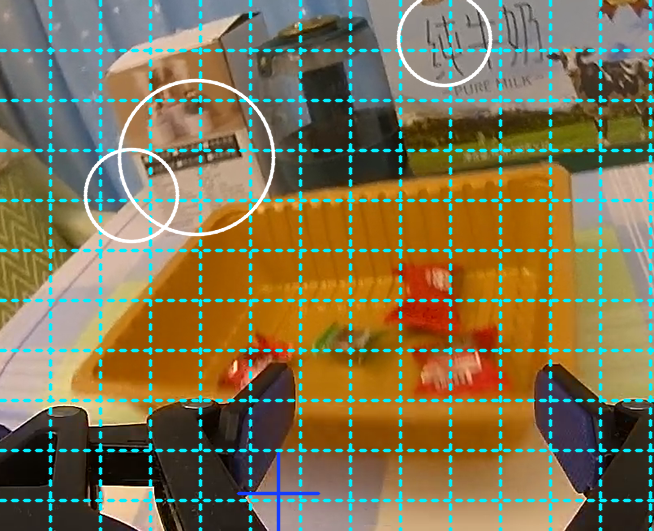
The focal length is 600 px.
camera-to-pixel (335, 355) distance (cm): 38
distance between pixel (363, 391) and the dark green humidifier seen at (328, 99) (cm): 27
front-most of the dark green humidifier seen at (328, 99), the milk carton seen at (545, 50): milk carton
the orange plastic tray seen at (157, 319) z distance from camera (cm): 39
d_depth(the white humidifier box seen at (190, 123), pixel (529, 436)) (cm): 26
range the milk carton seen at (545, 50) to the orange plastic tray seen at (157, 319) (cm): 35
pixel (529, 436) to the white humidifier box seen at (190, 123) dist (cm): 41
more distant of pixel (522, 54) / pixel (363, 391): pixel (522, 54)
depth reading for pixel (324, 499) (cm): 30
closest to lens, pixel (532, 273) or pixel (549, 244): pixel (549, 244)
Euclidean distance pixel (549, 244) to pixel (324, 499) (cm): 19
